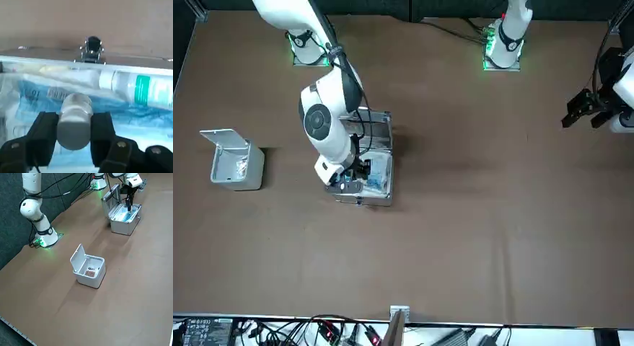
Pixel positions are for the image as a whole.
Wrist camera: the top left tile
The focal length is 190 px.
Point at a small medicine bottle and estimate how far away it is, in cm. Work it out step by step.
Pixel: (74, 113)
Opposite edges: (58, 119), (90, 123)
Apparent size = sqrt((90 - 58)^2 + (123 - 119)^2) = 32 px
Real size: about 2.1 cm
Distance from the camera = focal length * real size / apparent size = 190 * 2.1 / 32 = 12.5 cm
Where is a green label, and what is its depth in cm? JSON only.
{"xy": [149, 89], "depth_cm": 20.3}
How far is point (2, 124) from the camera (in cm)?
22.8
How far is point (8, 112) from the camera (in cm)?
22.3
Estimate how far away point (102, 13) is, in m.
0.30
